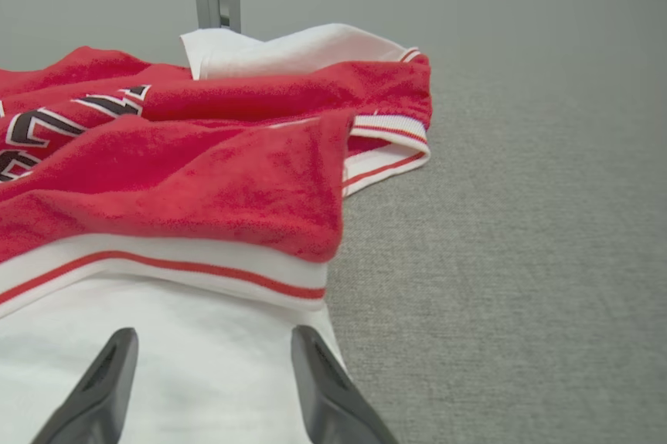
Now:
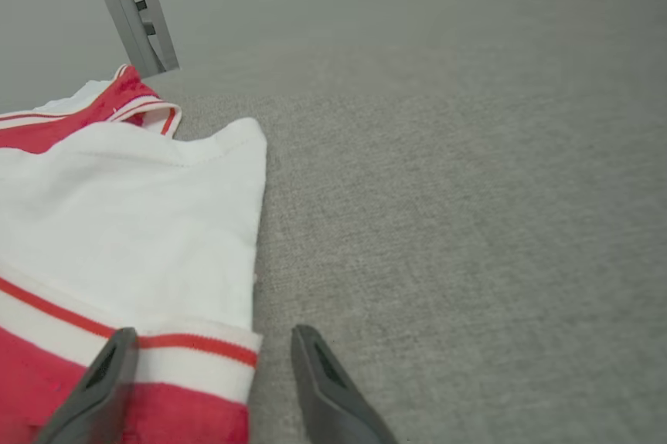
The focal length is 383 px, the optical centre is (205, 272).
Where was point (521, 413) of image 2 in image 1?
[476, 257]
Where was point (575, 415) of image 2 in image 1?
[505, 262]
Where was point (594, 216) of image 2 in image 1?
[540, 184]
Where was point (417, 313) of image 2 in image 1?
[426, 210]
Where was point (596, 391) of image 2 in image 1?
[518, 256]
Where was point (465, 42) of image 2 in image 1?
[486, 79]
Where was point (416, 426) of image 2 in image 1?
[418, 255]
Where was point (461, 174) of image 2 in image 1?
[465, 150]
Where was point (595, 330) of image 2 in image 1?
[525, 233]
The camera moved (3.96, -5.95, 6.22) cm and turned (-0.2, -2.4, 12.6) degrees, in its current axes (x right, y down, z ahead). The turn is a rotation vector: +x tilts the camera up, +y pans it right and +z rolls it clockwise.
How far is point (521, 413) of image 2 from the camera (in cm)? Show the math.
Same point in image 1: (476, 257)
Lens distortion: too large to triangulate
Depth: about 7.9 cm
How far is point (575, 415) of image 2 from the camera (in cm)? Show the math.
Same point in image 1: (505, 262)
Lens distortion: too large to triangulate
Depth: about 7.7 cm
